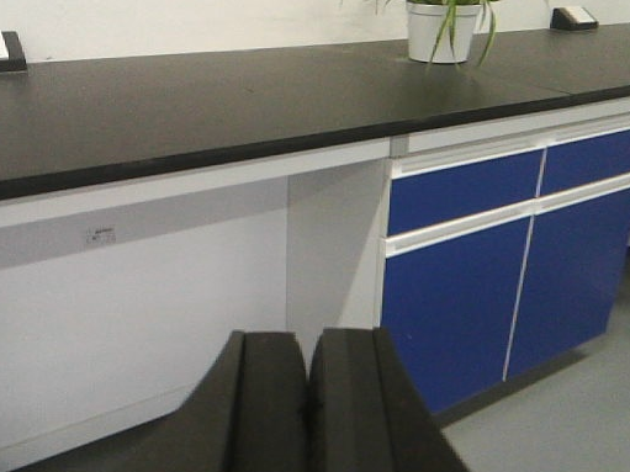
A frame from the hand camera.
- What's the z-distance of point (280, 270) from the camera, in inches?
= 56.0
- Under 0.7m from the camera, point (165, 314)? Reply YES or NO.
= NO
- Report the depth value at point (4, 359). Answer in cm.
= 116.3
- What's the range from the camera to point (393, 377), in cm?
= 10.2
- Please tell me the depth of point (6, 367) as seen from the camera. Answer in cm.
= 117.3
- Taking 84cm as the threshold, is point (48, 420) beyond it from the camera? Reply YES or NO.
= YES
